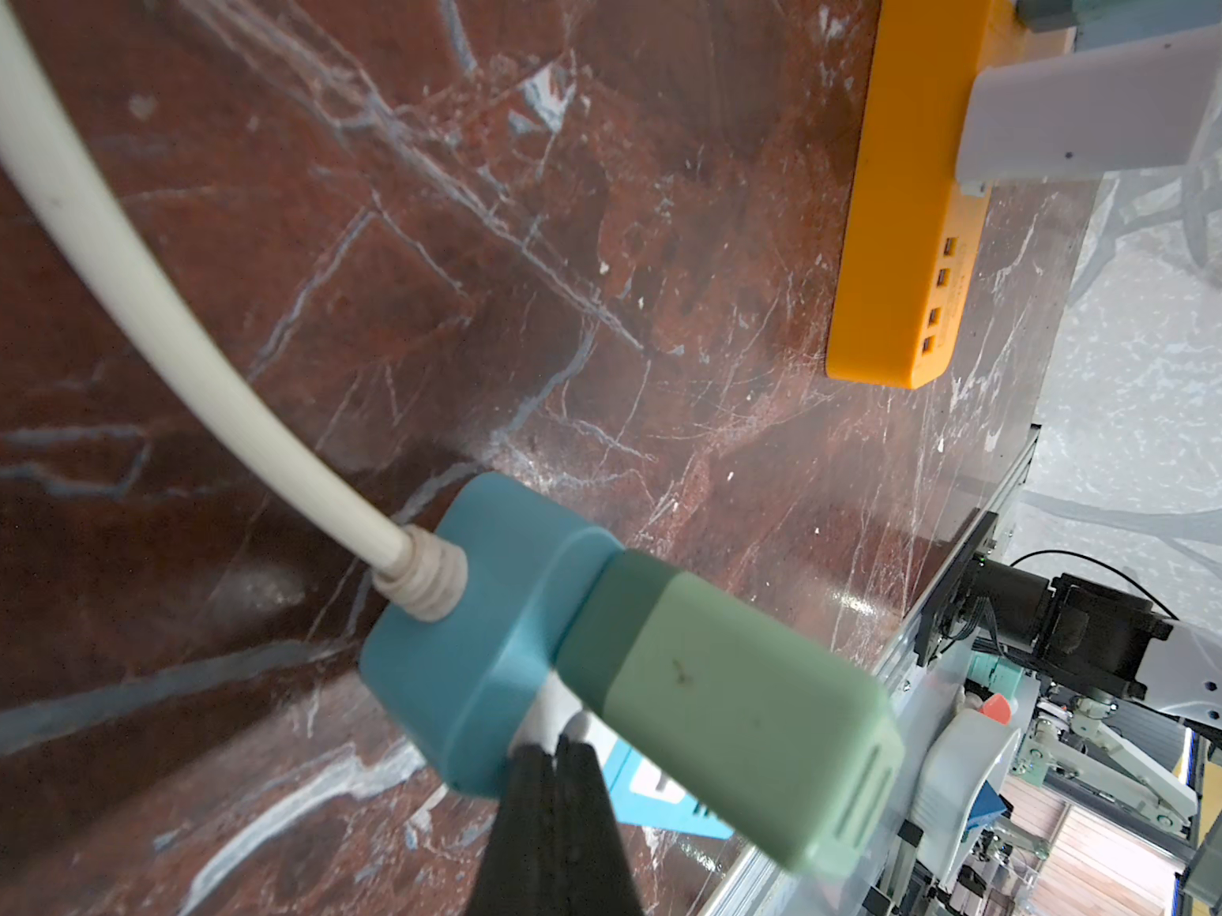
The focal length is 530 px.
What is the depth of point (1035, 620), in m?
0.48
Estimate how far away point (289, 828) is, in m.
0.10
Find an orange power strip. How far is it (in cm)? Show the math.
Pixel: (914, 222)
Endpoints: (854, 178), (988, 200)
Size in pixels = √((988 - 854)² + (200 - 178)²) = 136 px
Actual size ≈ 4.9 cm
Distance from the camera = focal length × actual size / size in pixels = 530 × 4.9 / 136 = 19.1 cm
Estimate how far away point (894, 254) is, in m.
0.18
